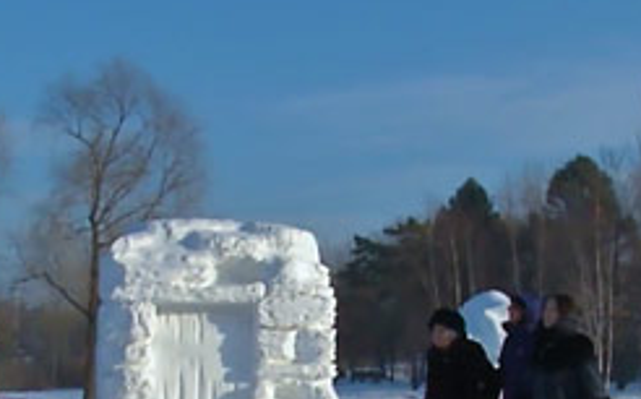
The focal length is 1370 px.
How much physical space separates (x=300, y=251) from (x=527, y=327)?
929 centimetres

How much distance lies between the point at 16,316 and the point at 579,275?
88.7ft

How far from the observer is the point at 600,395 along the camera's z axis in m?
8.71

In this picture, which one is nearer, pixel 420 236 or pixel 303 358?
pixel 303 358

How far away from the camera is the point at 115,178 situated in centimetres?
3570

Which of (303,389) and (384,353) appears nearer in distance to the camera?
(303,389)

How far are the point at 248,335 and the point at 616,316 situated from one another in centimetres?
3607

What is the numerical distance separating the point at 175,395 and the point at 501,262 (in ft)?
134

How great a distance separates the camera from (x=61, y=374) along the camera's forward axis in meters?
59.4

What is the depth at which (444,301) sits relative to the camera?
58188 mm

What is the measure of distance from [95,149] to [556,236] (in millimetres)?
24900

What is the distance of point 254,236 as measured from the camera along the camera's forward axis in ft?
60.9

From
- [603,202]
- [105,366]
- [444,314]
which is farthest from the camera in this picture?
[603,202]

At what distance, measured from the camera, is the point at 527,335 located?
9466 millimetres

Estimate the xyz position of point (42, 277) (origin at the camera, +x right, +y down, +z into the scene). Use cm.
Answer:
(-740, 209, 3598)

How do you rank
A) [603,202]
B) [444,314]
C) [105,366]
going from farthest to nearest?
1. [603,202]
2. [105,366]
3. [444,314]

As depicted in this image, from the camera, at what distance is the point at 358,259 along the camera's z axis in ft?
212

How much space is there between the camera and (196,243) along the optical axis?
1835 cm

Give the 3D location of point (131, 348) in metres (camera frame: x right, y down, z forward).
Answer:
(-2.47, 1.95, 17.71)

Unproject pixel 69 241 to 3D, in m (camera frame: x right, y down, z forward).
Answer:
(-6.79, 1.12, 36.47)

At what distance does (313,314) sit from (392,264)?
43.8 meters

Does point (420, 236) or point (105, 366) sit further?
point (420, 236)

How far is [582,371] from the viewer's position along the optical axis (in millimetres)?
8762
